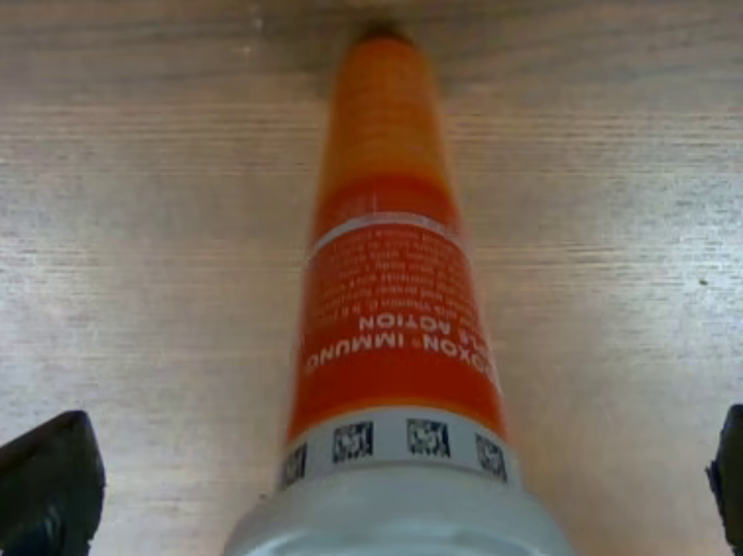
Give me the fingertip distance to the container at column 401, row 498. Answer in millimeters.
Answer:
I'd put it at 37 millimetres.
